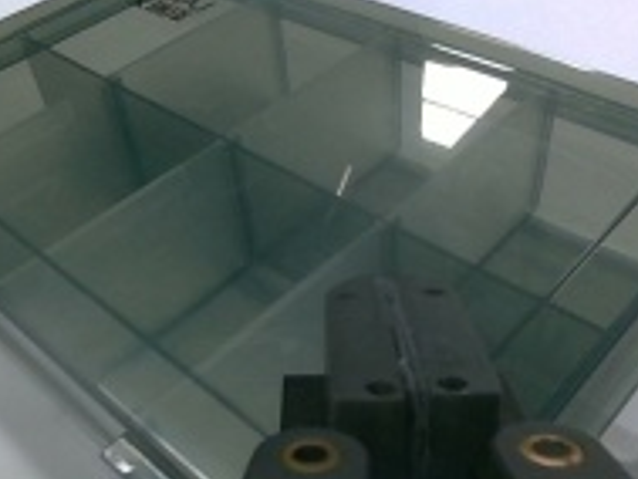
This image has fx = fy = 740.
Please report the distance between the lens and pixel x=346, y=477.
6.4 cm
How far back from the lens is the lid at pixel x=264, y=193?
17.5 cm
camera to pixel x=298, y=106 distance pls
19.0 cm
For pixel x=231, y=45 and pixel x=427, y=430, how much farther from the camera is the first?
15.5 cm
